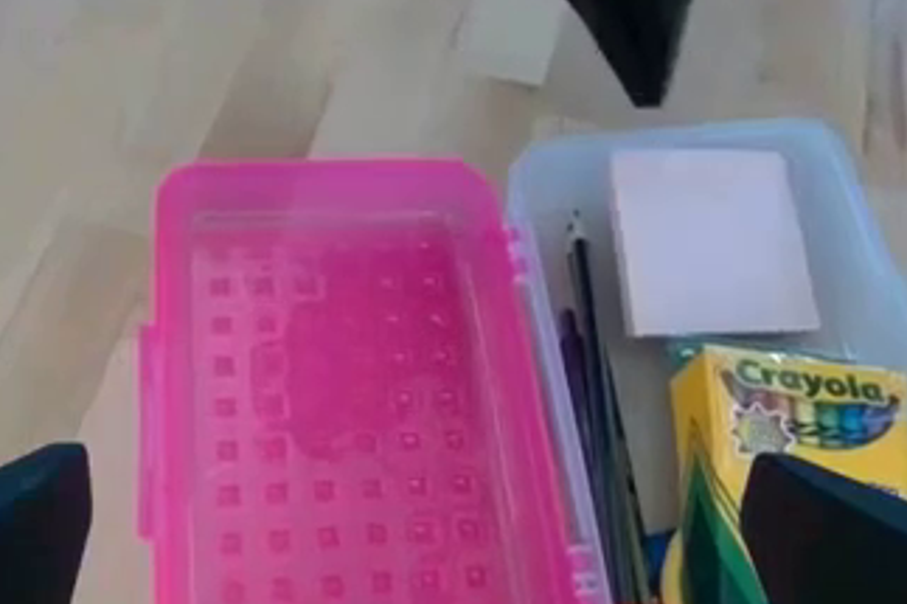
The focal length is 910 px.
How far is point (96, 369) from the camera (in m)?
0.365
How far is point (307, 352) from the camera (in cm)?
35.6
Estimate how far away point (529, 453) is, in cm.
33.0
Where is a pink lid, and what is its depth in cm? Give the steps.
Pixel: (363, 478)
Edge pixels: (141, 476), (552, 441)
Apparent size = sqrt((552 - 141)**2 + (476 - 441)**2) = 412 px
Physical size ~ 14.7 cm
Distance from the camera = focal length * physical size / apparent size = 910 * 14.7 / 412 = 32.5 cm
